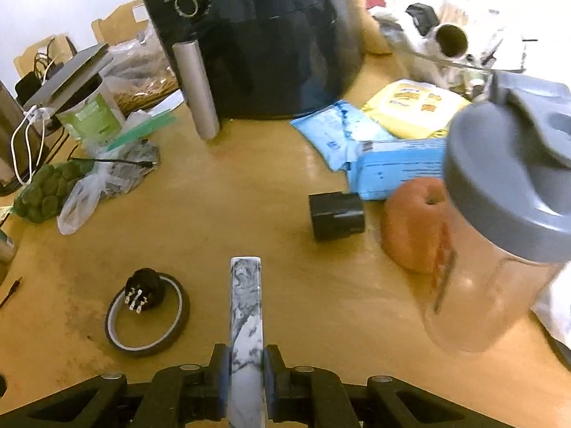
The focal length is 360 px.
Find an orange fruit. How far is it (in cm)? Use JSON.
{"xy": [414, 222], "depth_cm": 24.7}
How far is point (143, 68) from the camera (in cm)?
60.4
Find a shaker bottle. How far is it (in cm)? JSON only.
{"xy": [509, 222], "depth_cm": 10.8}
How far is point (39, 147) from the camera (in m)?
0.609
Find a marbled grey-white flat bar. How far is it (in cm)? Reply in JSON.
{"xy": [246, 313], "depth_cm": 13.1}
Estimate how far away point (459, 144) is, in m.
0.127
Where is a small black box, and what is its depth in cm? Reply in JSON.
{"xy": [337, 216], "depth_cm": 29.7}
